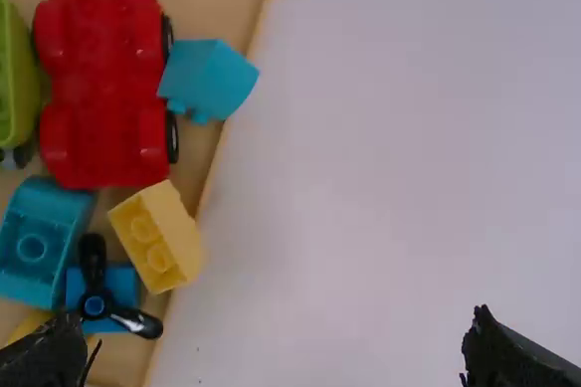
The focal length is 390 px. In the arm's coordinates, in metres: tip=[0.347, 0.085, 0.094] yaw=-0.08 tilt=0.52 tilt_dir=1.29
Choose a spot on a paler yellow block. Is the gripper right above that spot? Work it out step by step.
Paler yellow block: pixel (158, 239)
Going straight down, the gripper lands at: (248, 270)
Offset right in the image ≈ -0.044 m
Offset up in the image ≈ 0.020 m
Image right, in the arm's axes = (cos(yaw), sin(yaw)) = (cos(-0.08), sin(-0.08)) = (0.997, -0.080)
Image up, in the arm's axes = (-sin(yaw), cos(yaw)) = (0.080, 0.997)
Move = offset right × image right + offset up × image up = -0.044 × (0.997, -0.080) + 0.020 × (0.080, 0.997) = (-0.042, 0.023) m
New position = tip + move = (0.347, 0.085) + (-0.042, 0.023) = (0.305, 0.108) m
Length of the move = √((-0.042)² + 0.023²) = 0.048 m
Lined up (within 0.02 m)? 0.048 ≥ 0.02, so no
